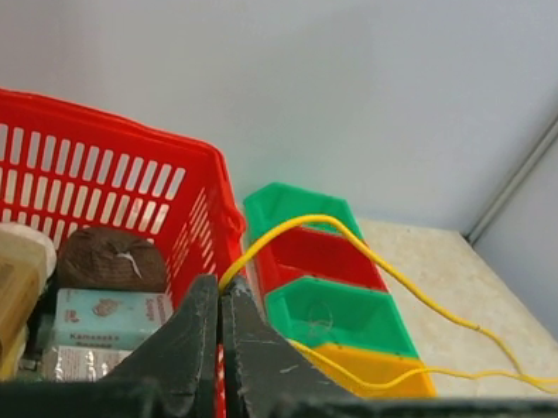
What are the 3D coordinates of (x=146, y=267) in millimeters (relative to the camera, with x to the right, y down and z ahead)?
(-142, 62, 576)

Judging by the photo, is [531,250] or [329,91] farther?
[531,250]

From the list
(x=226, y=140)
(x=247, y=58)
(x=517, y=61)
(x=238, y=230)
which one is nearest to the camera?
(x=238, y=230)

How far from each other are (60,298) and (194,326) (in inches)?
17.87

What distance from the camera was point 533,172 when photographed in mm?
1252

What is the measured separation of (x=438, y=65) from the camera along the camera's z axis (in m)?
1.016

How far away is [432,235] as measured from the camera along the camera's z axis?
124.2cm

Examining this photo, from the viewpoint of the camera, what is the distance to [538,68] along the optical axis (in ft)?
3.637

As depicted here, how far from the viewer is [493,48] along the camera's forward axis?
3.403 ft

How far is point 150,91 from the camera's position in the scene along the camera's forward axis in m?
0.839

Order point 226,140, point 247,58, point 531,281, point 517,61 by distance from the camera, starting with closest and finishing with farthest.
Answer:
point 247,58 < point 226,140 < point 517,61 < point 531,281

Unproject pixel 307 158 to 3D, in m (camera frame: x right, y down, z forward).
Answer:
(0.050, -0.093, 1.036)

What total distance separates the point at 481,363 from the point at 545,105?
1.869 ft

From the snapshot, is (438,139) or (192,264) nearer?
(192,264)

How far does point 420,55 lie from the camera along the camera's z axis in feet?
3.241

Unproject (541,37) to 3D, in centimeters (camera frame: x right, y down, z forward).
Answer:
(47.7, -31.4, 106.3)

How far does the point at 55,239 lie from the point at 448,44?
2.437 ft

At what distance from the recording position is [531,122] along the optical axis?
1.197 metres

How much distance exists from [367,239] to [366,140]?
194 millimetres

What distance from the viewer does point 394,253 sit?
3.620 ft

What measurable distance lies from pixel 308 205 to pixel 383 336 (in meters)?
0.292

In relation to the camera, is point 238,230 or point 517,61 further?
point 517,61

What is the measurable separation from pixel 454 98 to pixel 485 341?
0.446 m
